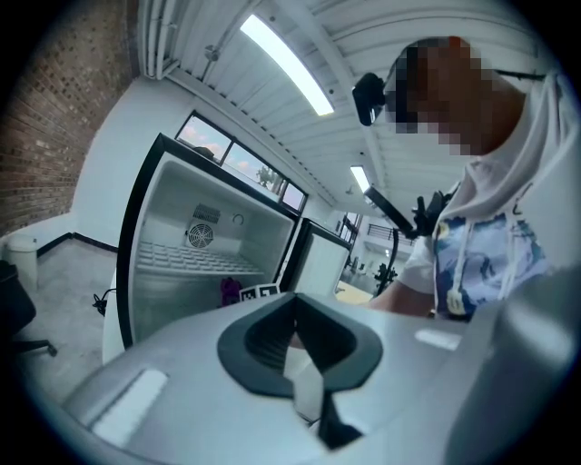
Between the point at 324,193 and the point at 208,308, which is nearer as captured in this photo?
the point at 208,308

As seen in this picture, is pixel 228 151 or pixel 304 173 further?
pixel 304 173

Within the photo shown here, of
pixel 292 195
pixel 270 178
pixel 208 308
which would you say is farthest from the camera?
pixel 292 195

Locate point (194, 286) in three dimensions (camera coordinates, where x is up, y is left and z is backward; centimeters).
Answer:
(-20.9, 34.7, -40.2)

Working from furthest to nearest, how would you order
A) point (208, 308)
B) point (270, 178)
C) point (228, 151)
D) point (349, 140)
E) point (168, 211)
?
point (270, 178)
point (228, 151)
point (349, 140)
point (208, 308)
point (168, 211)

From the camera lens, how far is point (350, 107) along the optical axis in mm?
1258

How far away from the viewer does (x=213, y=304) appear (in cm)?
46.1

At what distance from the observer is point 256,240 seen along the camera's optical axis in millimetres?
475

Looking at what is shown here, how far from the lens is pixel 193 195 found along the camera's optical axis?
338mm

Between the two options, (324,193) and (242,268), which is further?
(324,193)

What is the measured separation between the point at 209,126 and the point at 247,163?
1.007 metres

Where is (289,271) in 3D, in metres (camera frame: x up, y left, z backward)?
(-0.130, 0.011, -0.395)

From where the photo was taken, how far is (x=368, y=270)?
3.745 m

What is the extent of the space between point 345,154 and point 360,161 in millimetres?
302

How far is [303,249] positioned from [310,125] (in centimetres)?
217.7

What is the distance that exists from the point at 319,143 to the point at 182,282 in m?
2.604

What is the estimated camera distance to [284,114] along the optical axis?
5.720 ft

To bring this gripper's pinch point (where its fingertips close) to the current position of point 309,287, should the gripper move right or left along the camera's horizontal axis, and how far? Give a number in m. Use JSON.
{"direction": "right", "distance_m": 0.052}

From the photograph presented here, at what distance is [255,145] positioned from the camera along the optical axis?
8.039 feet

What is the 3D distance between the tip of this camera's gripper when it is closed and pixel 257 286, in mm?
224

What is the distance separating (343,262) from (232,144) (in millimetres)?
2760

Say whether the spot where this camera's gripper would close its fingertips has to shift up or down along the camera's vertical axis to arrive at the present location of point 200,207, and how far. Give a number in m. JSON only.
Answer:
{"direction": "up", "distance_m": 0.113}

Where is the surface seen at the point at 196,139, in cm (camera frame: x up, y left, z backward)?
(149.6, 163.0, -179.7)

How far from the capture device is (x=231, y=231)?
0.466 m

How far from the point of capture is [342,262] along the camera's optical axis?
2.084 ft

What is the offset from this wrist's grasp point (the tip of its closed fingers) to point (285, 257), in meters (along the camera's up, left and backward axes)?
(-0.040, 0.031, -0.311)

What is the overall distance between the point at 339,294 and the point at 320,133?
2.304 meters
